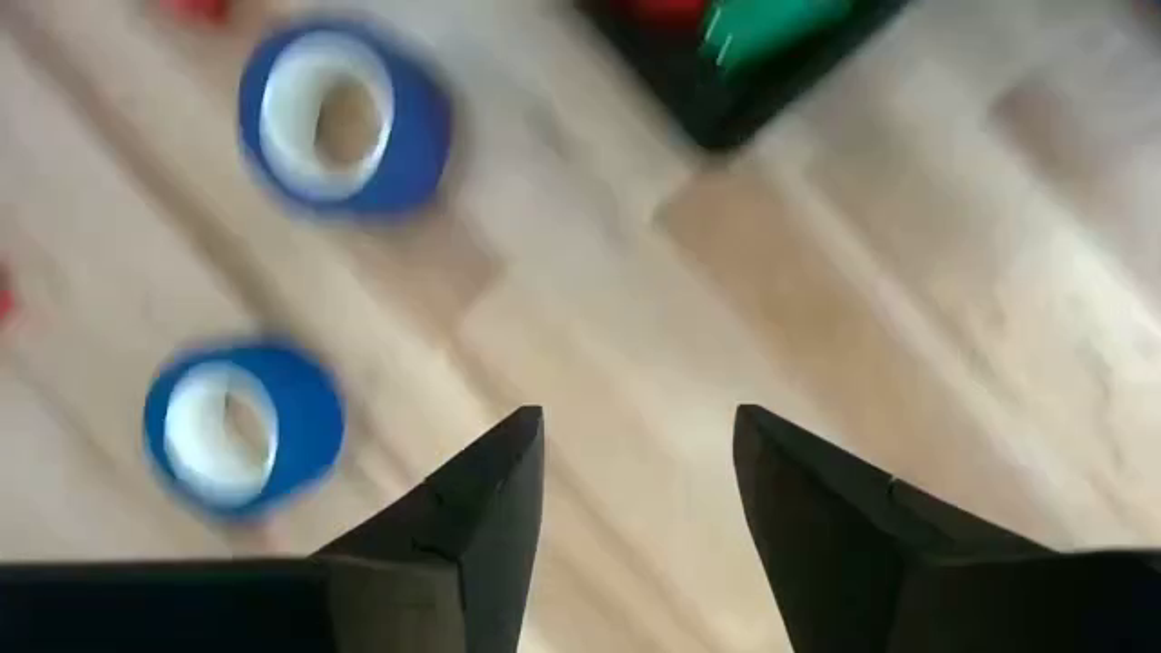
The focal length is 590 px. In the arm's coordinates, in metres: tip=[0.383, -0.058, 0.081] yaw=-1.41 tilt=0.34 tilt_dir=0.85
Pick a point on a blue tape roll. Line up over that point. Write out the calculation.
Blue tape roll: at (231, 481)
Spot straight below the gripper: (682, 361)
Offset right in the image ≈ -0.154 m
Offset up in the image ≈ -0.045 m
Image right, in the arm's axes = (cos(yaw), sin(yaw)) = (cos(-1.41), sin(-1.41)) = (0.160, -0.987)
Image up, in the arm's axes = (-sin(yaw), cos(yaw)) = (0.987, 0.160)
Move = offset right × image right + offset up × image up = -0.154 × (0.160, -0.987) + (-0.045) × (0.987, 0.160) = (-0.069, 0.145) m
Goal = tip + move = (0.383, -0.058) + (-0.069, 0.145) = (0.314, 0.087) m
Length of the move = √((-0.069)² + 0.145²) = 0.161 m
Lined up before the move (within 0.02 m)? 0.161 ≥ 0.02, so no
